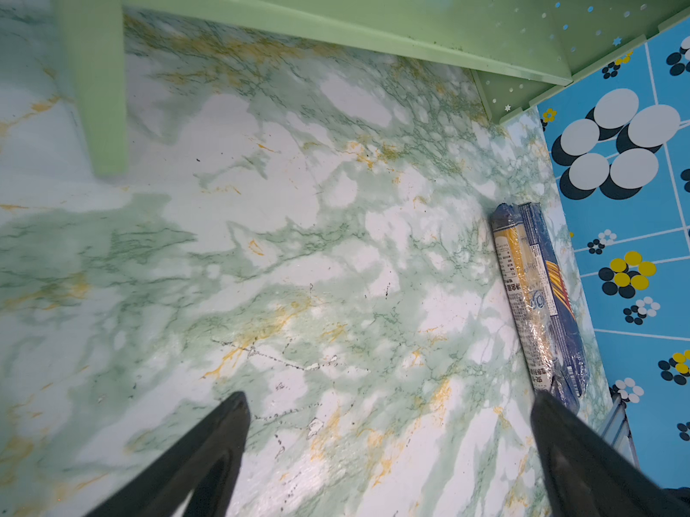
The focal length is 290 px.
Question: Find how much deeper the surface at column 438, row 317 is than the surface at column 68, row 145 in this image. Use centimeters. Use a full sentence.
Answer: The depth gap between the surface at column 68, row 145 and the farther surface at column 438, row 317 is 13.0 cm.

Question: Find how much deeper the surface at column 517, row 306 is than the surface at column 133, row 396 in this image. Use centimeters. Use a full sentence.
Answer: The depth gap between the surface at column 133, row 396 and the farther surface at column 517, row 306 is 21.1 cm.

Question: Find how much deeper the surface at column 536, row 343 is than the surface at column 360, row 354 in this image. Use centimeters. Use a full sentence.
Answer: The depth gap between the surface at column 360, row 354 and the farther surface at column 536, row 343 is 12.5 cm.

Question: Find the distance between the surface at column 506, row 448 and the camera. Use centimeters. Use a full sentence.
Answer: The estimated depth of the surface at column 506, row 448 from the camera is 31.6 cm.

